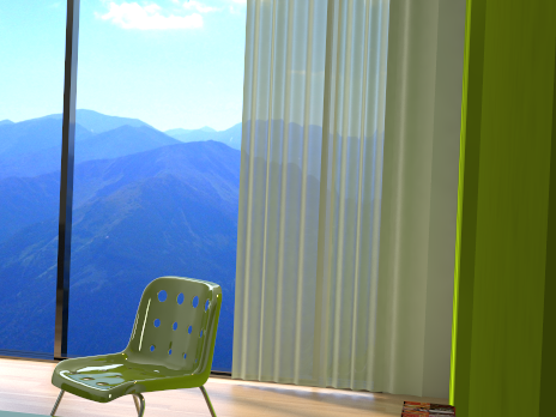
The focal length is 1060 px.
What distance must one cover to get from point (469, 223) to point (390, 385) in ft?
8.48

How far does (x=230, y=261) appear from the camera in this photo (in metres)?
12.3

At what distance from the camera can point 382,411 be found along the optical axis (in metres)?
5.40

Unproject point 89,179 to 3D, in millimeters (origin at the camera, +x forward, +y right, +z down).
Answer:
(12260, -2201, -341)

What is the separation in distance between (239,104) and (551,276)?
11857mm

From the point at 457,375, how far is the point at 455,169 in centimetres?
257

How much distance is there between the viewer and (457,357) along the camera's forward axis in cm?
332

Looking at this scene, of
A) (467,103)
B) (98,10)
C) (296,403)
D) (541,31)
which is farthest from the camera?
(98,10)

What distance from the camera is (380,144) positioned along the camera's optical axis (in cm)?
569

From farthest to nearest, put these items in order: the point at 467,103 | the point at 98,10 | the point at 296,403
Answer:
the point at 98,10
the point at 296,403
the point at 467,103

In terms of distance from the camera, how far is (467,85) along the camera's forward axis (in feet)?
10.8

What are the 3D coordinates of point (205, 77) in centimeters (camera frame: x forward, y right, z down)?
(1224, -84, -152)

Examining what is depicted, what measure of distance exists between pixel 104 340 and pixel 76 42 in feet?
22.1

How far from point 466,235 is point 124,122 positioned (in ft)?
30.6

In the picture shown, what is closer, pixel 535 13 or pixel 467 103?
pixel 535 13

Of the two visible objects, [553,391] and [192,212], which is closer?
[553,391]

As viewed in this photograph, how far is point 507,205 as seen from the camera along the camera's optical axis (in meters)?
0.74

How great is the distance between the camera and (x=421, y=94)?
5.65 metres

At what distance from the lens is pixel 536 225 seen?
487mm

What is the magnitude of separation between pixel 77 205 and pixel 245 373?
22.5 feet

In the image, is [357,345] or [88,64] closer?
[357,345]

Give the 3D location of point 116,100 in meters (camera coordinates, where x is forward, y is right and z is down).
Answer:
(12.25, -1.88, -1.26)

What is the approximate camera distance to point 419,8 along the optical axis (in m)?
5.63
